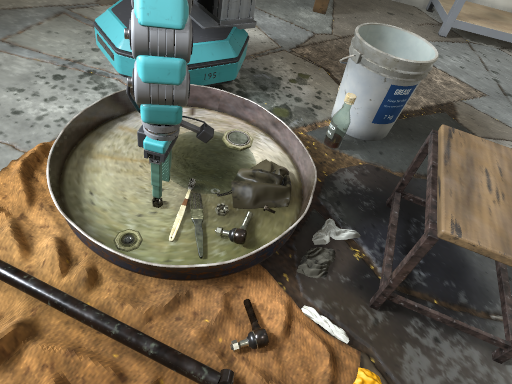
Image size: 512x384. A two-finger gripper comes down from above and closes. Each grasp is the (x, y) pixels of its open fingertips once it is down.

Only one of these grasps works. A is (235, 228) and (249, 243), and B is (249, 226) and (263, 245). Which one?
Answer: A

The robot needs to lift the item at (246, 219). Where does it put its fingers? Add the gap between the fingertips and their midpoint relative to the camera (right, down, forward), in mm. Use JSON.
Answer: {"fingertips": [[236, 224], [251, 242]], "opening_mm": 56, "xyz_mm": [-26, 88, 787]}

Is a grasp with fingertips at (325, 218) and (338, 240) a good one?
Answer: Yes

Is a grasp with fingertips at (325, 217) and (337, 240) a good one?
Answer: Yes

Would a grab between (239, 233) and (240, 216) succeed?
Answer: No

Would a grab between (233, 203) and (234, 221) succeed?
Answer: No

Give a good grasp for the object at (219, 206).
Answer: [[208, 208], [235, 213]]

